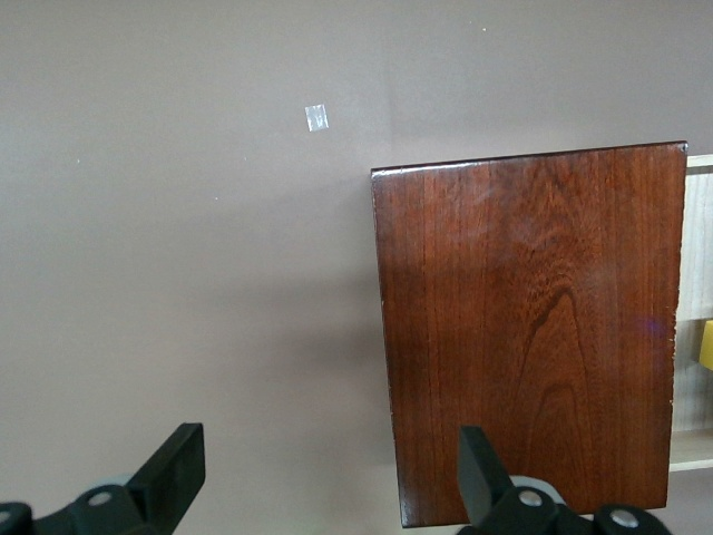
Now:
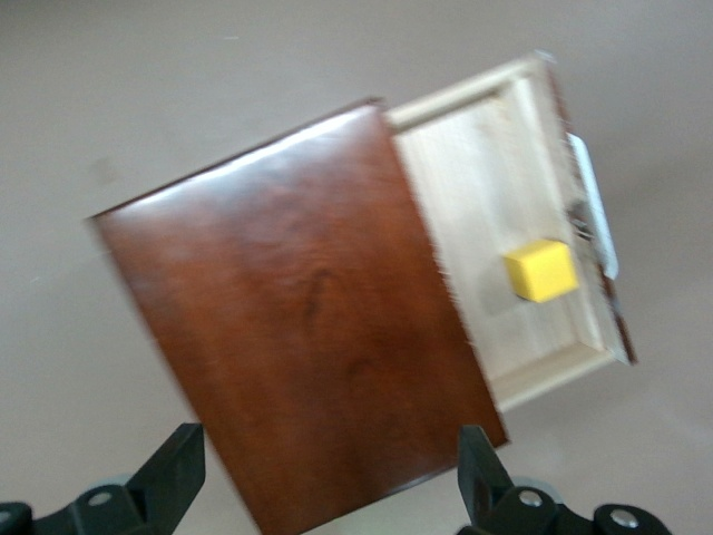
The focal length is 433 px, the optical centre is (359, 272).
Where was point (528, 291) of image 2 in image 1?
out of view
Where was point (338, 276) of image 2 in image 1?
[576, 298]
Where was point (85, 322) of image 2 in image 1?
[245, 254]
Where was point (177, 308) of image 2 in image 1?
[417, 279]
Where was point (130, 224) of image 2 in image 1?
[405, 187]
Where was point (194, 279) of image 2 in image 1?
[444, 257]
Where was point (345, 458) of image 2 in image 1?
[509, 470]
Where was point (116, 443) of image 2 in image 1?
[231, 375]
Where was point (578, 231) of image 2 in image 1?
out of view
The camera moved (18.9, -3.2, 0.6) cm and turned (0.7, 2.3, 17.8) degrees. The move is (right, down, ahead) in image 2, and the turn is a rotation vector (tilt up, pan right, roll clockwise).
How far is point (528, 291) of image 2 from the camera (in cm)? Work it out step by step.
Match in image 1: out of view, so can't triangulate
Depth by eye ≈ 45.2 cm
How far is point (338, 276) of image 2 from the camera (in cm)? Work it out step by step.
Match in image 1: (576, 298)
Lens distortion: small
Without the rotation = (576, 298) rotated by (-0.7, -2.3, -17.8) degrees = (553, 239)
Disparity in x = 553 − 338 = 215 px
Pixels from centre = 553 − 359 = 194 px
Depth = (focal length × move right − pixels from centre × move ahead) ÷ disparity = (433 × 18.9 − 194 × 0.6) ÷ 215 = (8183.7 − 116.4) ÷ 215 = 8067.3 ÷ 215 = 37.5 cm
